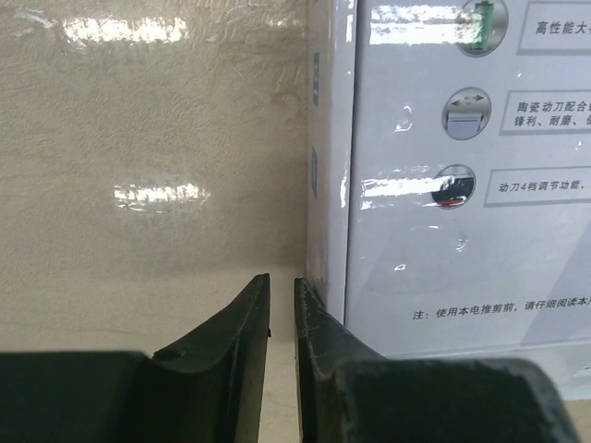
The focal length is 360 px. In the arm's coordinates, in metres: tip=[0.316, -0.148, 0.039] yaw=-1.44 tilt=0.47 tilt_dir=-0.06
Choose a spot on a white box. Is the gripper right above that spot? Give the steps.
White box: pixel (450, 170)
Spot straight below the gripper: (278, 254)
Offset right in the image: about 0.046 m
Offset up in the image: about 0.056 m
Image right, in the arm's axes = (cos(yaw), sin(yaw)) = (cos(-1.44), sin(-1.44)) = (0.130, -0.991)
Image up, in the arm's axes = (-sin(yaw), cos(yaw)) = (0.991, 0.130)
Move = offset right * image right + offset up * image up = 0.046 * (0.130, -0.991) + 0.056 * (0.991, 0.130) = (0.061, -0.038) m
Goal = tip + move = (0.316, -0.148) + (0.061, -0.038) = (0.377, -0.186) m
Distance to move = sqrt(0.061^2 + (-0.038)^2) = 0.072 m
Lined up (within 0.02 m)? 0.072 >= 0.02, so no
